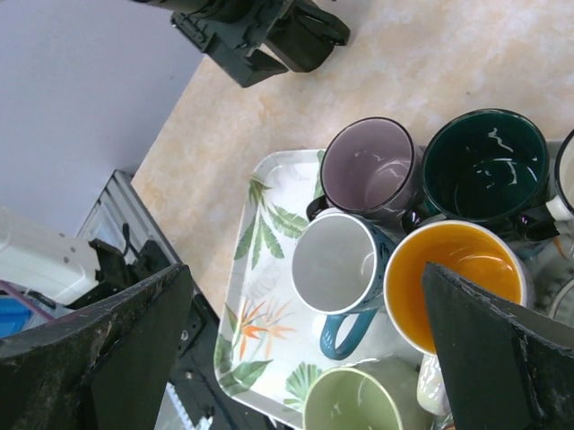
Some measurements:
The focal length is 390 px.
- Suppose I mirror this picture across its vertical axis. Would the dark green mug at <486, 152> then appear on the right or left?
- left
- Which half of the photo could be discarded by mistake without losing the orange-lined mug at <455, 244>, left or right?
- left
- Suppose a hand presses on the camera-view right side of the dark green mug at <486, 152> and shoves it sideways; will the dark green mug at <486, 152> go away from the gripper or toward the gripper?
- toward the gripper
- For the orange-lined mug at <455, 244> to come early in a sideways sweep across the picture, which side should the sweep start on, right or left?
- right
